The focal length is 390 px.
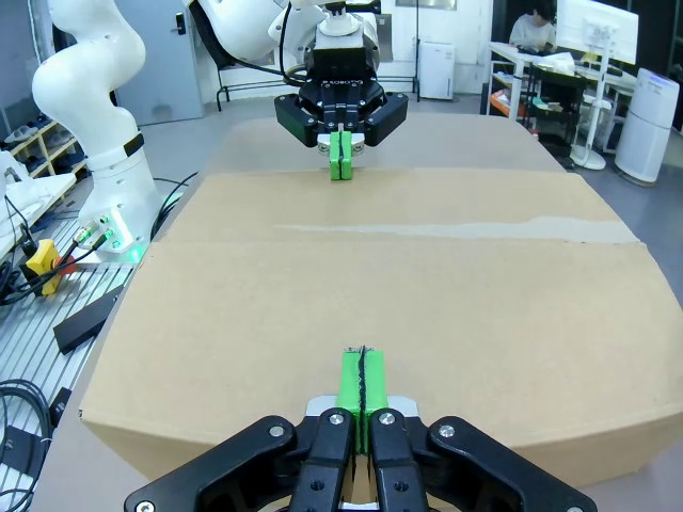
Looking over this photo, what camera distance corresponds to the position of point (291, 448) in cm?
9.3

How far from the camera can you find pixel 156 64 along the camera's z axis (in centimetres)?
309.3

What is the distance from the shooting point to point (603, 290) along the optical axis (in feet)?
0.599

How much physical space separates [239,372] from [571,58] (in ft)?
10.053

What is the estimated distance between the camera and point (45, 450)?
0.336 meters

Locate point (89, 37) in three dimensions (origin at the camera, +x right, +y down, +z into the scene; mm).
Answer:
(-409, -366, 447)

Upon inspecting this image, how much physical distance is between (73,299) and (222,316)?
57.9 centimetres

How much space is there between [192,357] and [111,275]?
1.881 feet

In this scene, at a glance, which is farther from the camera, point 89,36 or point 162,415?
point 89,36

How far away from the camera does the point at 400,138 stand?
63.8 cm

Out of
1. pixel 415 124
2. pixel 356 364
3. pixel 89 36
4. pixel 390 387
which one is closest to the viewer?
pixel 356 364

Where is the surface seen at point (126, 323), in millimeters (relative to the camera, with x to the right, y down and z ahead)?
(-115, 31, 183)

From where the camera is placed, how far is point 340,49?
0.993ft

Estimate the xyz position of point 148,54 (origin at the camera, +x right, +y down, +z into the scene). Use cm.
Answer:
(-187.1, -202.9, 301.3)

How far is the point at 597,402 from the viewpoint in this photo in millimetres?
137

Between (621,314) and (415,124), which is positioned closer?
(621,314)

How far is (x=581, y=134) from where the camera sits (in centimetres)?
269.8

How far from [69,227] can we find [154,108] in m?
3.285

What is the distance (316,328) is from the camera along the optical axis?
177mm

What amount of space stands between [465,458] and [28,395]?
1.905 feet

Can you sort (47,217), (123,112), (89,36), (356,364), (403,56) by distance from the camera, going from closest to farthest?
(356,364), (89,36), (123,112), (47,217), (403,56)

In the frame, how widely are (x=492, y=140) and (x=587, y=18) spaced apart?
97.74 inches

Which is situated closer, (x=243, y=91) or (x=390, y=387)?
(x=390, y=387)
